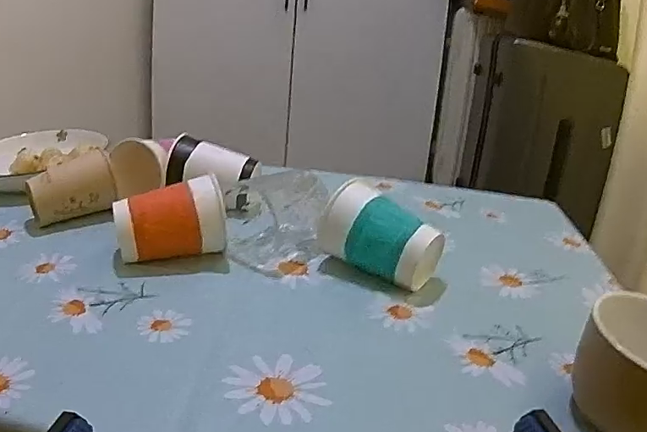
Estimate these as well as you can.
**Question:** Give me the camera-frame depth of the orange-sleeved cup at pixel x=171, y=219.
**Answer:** Approximately 418 millimetres

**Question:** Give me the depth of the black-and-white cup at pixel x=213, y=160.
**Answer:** Approximately 529 millimetres

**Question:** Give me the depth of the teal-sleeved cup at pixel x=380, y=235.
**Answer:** Approximately 414 millimetres

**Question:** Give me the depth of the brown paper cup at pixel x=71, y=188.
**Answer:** Approximately 479 millimetres

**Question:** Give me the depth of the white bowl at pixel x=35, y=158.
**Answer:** Approximately 592 millimetres

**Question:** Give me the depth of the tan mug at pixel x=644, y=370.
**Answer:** Approximately 239 millimetres

